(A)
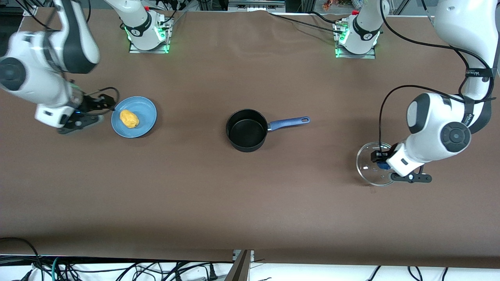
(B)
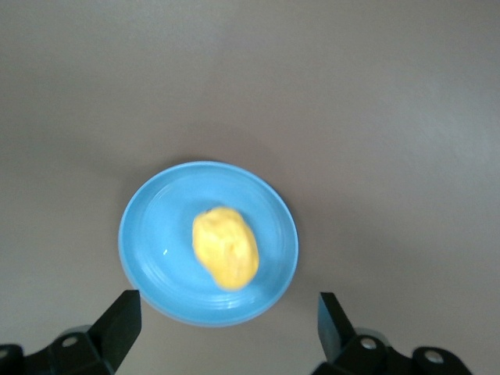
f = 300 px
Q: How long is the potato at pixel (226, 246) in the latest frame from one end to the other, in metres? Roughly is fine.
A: It's 0.09 m long.
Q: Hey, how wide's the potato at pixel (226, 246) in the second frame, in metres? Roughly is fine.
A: Approximately 0.06 m.
